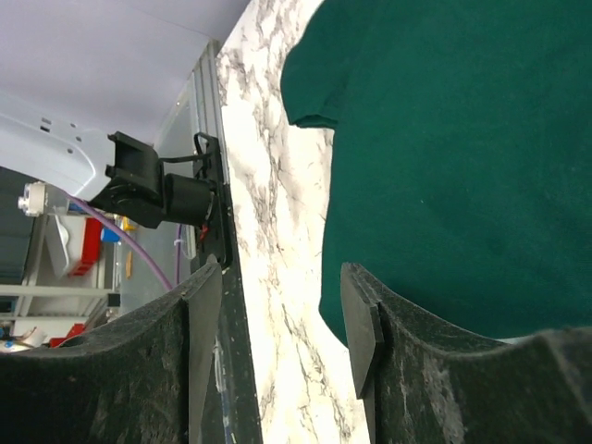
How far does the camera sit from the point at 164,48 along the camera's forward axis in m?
0.592

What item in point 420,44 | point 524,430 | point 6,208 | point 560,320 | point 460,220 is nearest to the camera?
point 524,430

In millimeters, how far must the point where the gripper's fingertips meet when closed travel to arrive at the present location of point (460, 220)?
88

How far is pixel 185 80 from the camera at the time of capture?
657mm

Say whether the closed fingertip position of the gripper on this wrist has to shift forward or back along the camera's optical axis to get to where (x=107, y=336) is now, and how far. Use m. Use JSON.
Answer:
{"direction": "back", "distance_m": 0.074}

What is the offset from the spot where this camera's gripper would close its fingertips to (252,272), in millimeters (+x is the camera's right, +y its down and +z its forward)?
(-43, 35, 249)

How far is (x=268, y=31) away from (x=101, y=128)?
44.0cm

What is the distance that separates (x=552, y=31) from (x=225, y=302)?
0.387 metres

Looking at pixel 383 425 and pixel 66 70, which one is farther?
pixel 66 70

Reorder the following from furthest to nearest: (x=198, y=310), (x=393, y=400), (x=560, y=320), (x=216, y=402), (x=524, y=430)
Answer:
(x=216, y=402)
(x=560, y=320)
(x=198, y=310)
(x=393, y=400)
(x=524, y=430)

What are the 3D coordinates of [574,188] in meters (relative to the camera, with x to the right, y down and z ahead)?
(0.108, -0.014, 0.140)

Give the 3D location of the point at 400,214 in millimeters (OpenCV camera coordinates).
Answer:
(53, -5, 188)

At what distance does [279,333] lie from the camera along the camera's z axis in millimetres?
344

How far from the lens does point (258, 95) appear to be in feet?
1.461

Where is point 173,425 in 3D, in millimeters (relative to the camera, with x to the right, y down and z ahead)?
(-28, 46, 82)

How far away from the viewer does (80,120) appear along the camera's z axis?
26.94 inches

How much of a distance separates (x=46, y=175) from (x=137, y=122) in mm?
401

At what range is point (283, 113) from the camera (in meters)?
0.394

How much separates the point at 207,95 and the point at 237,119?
0.129 meters

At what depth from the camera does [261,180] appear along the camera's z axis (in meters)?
0.410

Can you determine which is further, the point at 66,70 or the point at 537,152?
the point at 66,70

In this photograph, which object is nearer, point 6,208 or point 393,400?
point 393,400

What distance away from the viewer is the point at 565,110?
14.1 cm

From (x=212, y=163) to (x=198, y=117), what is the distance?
0.129 metres

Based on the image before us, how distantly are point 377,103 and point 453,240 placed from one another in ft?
0.295

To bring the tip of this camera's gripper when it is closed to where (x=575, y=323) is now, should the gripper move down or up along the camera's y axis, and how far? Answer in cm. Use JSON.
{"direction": "down", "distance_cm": 1.9}

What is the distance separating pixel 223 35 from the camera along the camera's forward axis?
1.938 feet
